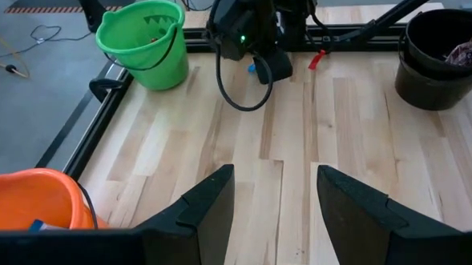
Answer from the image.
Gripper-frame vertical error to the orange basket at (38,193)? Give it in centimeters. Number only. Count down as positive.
13.6

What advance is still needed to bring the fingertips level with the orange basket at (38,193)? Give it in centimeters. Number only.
19.0

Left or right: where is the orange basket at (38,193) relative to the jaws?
left

